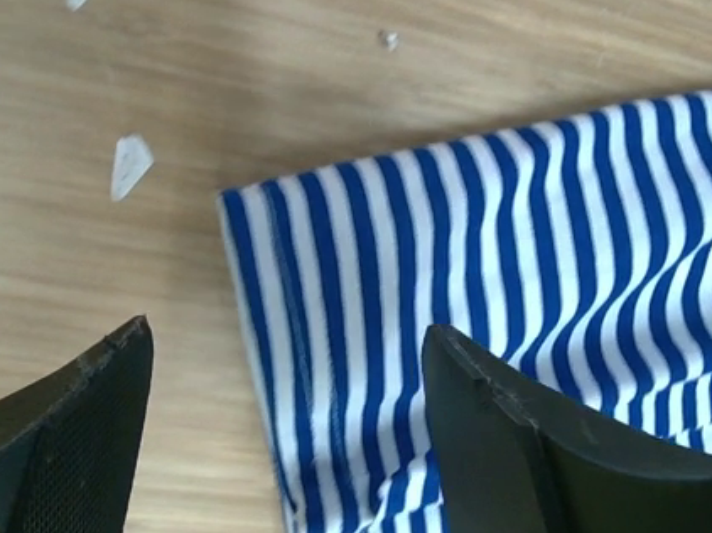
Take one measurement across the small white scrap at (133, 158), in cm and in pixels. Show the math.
Physical size ≈ 1.4 cm
Endpoints: (129, 193), (137, 136)
Apparent size = √((137 − 129)² + (193 − 136)²) = 58 px
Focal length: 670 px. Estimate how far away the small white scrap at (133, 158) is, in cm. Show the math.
Depth = focal length × physical size / apparent size = 670 × 1.4 / 58 = 16.2 cm
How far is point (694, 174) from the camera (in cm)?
18.5
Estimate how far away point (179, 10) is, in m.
0.153
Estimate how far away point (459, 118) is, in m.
0.173
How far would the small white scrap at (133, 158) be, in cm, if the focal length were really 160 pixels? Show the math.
Depth = focal length × physical size / apparent size = 160 × 1.4 / 58 = 3.9 cm
